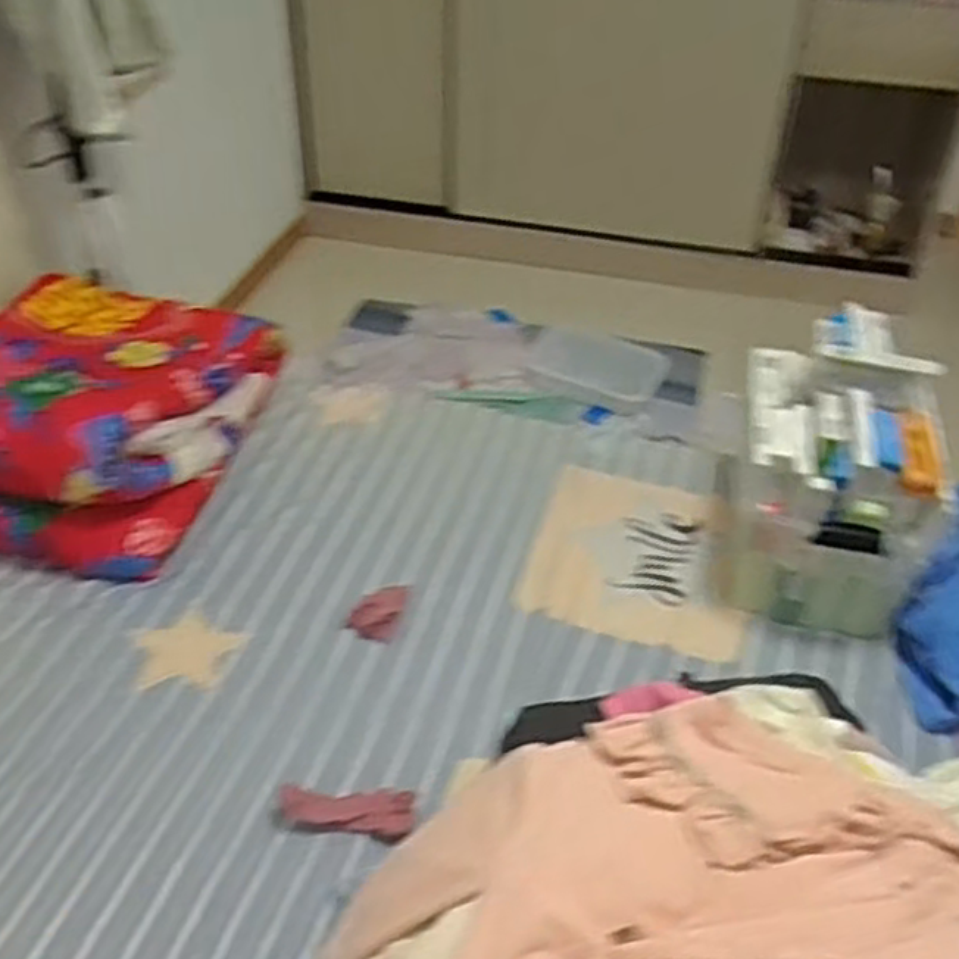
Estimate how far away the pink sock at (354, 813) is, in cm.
116.7
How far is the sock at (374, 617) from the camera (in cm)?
142.4
